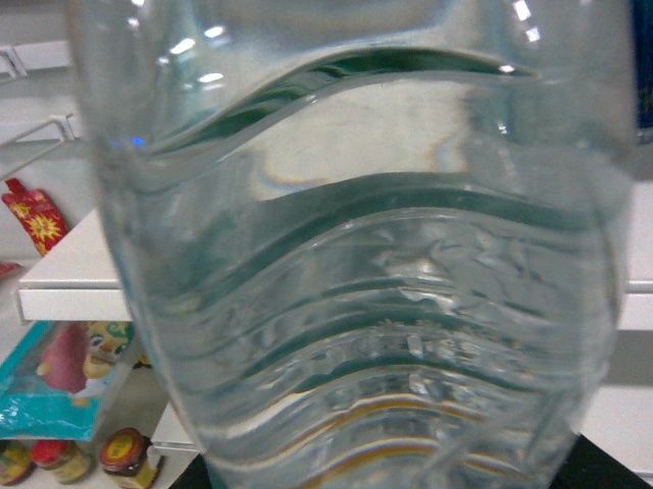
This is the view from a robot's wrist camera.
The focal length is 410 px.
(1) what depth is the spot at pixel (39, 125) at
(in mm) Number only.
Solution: 608
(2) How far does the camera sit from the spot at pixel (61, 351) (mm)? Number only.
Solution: 546
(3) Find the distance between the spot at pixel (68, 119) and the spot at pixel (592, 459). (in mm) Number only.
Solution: 723
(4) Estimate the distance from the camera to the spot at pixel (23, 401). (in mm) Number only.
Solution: 502
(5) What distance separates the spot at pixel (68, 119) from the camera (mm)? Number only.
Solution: 596
